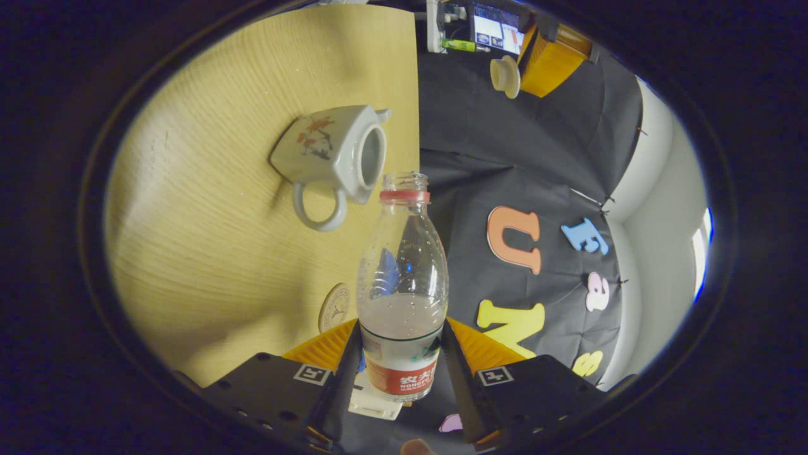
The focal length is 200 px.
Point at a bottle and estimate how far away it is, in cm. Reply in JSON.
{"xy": [402, 286], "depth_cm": 10.7}
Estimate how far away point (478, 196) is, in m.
0.82
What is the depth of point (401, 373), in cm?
10.8
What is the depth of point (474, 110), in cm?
68.5
